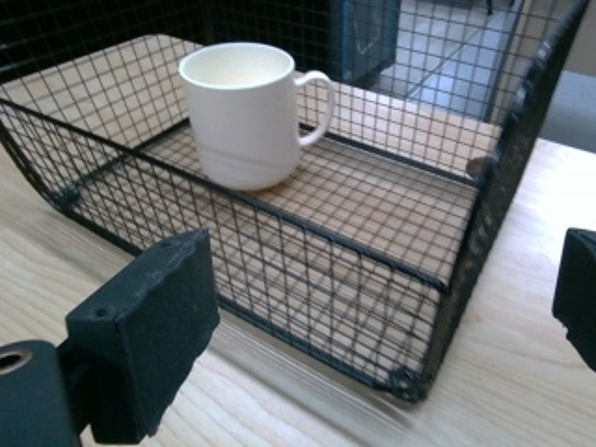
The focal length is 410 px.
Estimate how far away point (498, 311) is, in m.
0.26
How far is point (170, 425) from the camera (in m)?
0.20
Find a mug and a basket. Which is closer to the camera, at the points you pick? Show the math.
Mug: at (230, 66), depth: about 32.6 cm
Basket: at (421, 153), depth: about 38.7 cm
Compare the depths: 32.6 < 38.7
Answer: mug
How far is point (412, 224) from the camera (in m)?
0.31
